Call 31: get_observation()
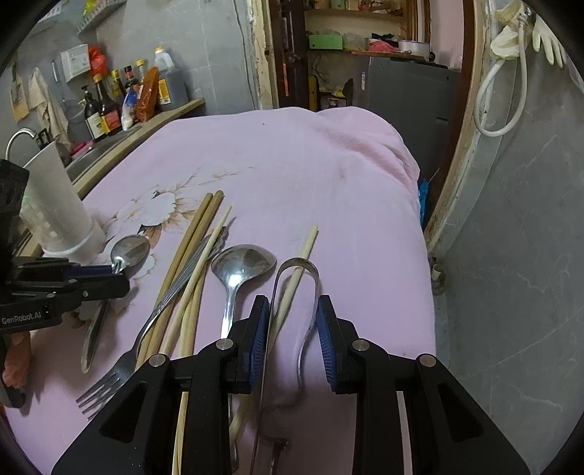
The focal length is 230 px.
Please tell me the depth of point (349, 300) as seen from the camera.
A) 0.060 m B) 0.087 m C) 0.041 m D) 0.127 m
D) 0.127 m
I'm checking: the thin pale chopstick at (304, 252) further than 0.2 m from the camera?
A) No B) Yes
A) No
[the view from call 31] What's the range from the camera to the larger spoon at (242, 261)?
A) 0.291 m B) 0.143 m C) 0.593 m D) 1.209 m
B) 0.143 m
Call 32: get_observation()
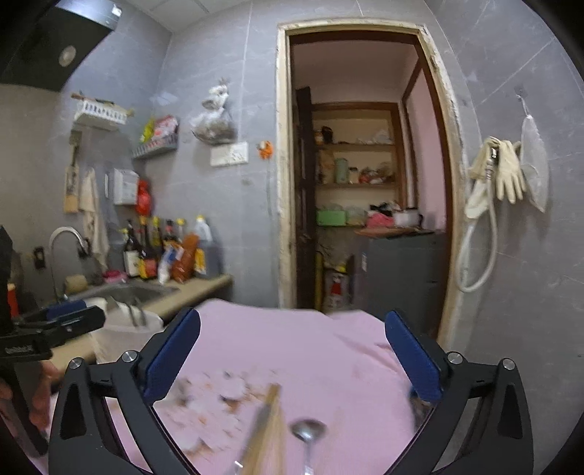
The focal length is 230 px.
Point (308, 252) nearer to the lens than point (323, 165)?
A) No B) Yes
B) Yes
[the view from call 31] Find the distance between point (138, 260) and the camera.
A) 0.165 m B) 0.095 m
A) 0.165 m
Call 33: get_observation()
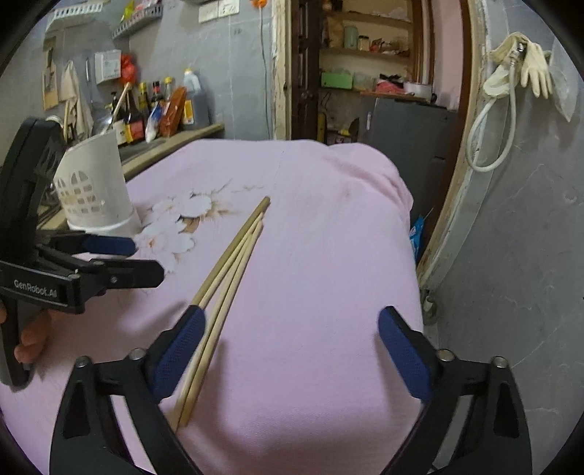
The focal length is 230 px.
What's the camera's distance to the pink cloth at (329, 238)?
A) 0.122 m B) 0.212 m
B) 0.212 m
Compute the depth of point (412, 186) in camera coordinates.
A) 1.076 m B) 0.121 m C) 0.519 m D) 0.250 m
A) 1.076 m
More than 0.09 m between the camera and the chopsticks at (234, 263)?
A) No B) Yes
B) Yes
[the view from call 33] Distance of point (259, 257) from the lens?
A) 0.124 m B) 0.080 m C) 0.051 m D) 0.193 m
D) 0.193 m
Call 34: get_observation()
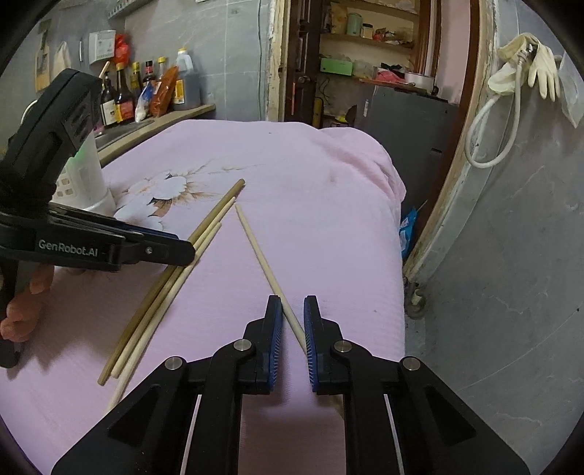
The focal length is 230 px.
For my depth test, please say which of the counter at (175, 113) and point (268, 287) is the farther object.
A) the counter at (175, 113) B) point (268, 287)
A) the counter at (175, 113)
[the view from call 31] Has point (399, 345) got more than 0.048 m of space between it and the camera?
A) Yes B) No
A) Yes
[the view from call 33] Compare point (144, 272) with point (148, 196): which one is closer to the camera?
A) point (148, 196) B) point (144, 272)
B) point (144, 272)
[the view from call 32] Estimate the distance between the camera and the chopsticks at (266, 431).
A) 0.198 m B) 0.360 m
A) 0.198 m
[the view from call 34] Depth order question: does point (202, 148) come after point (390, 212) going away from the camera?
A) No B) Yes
B) Yes
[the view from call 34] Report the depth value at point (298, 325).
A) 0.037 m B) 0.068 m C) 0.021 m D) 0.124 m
D) 0.124 m
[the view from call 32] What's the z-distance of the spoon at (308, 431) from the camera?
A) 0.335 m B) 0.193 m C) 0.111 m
B) 0.193 m
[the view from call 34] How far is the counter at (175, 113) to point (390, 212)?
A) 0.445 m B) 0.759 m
B) 0.759 m
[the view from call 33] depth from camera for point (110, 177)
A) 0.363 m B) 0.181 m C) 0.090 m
B) 0.181 m
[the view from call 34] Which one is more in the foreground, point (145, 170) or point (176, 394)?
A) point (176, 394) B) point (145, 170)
A) point (176, 394)
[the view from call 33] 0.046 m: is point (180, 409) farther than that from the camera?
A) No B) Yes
B) Yes
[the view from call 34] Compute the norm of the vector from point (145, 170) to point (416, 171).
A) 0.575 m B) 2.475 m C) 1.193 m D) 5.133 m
C) 1.193 m
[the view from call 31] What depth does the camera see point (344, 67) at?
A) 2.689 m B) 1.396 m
B) 1.396 m
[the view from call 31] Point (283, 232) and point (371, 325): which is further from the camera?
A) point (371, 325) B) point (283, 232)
B) point (283, 232)
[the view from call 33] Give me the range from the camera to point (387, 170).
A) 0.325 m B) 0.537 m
A) 0.325 m
